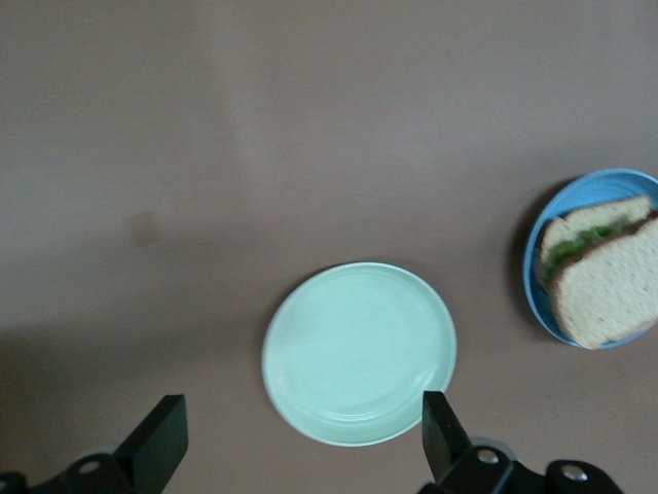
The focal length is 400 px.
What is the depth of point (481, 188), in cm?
41.8
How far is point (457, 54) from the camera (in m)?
0.39
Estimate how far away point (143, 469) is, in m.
0.12
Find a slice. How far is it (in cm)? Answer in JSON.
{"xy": [604, 293], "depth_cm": 40.2}
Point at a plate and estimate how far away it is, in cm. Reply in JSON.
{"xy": [362, 339], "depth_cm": 41.7}
